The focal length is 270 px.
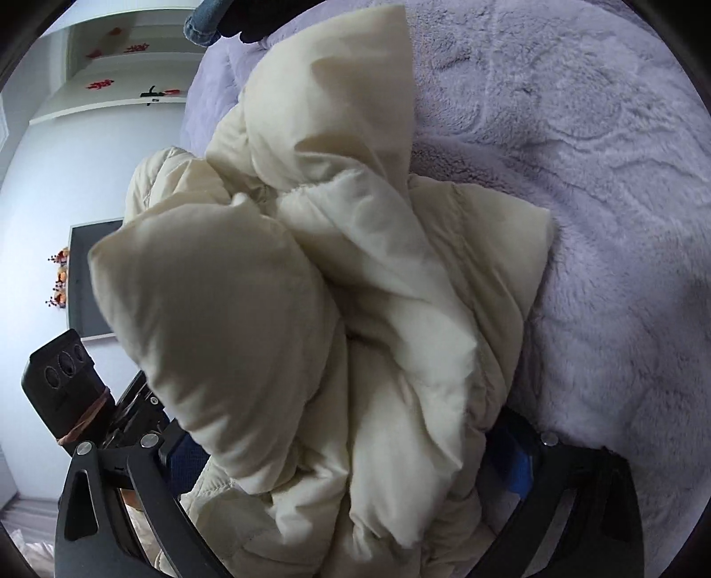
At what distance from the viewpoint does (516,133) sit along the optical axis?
0.176ft

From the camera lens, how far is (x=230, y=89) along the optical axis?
261mm

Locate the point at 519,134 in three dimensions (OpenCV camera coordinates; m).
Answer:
(0.047, -0.046, 0.053)

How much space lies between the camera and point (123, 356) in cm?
118.7

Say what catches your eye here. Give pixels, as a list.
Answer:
- dark screen [87,285]
- jacket [356,289]

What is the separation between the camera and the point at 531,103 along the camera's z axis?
0.150 ft

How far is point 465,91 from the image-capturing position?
59 millimetres

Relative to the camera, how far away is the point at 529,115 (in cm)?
4.8

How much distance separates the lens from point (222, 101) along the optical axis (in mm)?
290

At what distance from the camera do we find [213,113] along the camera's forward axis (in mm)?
338
